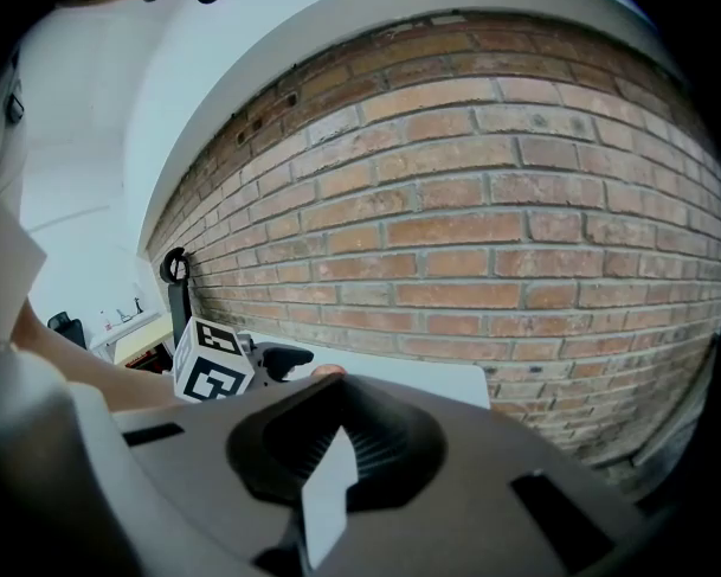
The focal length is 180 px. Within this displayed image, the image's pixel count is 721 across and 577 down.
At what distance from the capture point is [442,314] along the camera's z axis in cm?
31.9

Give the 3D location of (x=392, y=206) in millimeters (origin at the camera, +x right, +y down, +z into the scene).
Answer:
(55, -140, 289)

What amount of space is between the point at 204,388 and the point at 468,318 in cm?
39.5

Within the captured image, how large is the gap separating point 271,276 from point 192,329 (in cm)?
34.0

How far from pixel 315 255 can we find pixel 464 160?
0.331m

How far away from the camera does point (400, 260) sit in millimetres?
316

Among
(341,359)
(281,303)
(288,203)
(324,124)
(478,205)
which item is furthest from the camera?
(281,303)

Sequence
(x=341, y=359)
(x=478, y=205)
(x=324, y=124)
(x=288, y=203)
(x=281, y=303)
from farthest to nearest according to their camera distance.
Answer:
(x=281, y=303) → (x=341, y=359) → (x=288, y=203) → (x=324, y=124) → (x=478, y=205)

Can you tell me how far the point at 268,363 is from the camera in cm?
24.7

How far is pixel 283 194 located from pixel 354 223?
189 millimetres

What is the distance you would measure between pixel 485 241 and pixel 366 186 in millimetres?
220

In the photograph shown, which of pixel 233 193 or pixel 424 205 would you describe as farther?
pixel 233 193

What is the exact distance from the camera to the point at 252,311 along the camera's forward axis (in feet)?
1.845

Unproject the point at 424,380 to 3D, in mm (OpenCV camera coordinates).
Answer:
(125, 178, 315)

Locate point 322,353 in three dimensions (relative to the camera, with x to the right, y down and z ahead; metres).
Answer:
(-0.098, 0.171, 0.446)

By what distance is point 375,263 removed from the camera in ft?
1.108

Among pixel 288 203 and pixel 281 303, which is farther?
pixel 281 303

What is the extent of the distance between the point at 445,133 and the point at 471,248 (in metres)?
0.188

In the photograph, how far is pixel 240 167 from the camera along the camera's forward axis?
37.5cm

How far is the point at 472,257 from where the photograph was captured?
266 millimetres

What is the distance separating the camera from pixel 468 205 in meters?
0.242

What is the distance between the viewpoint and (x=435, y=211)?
0.871 feet

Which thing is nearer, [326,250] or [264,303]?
[326,250]
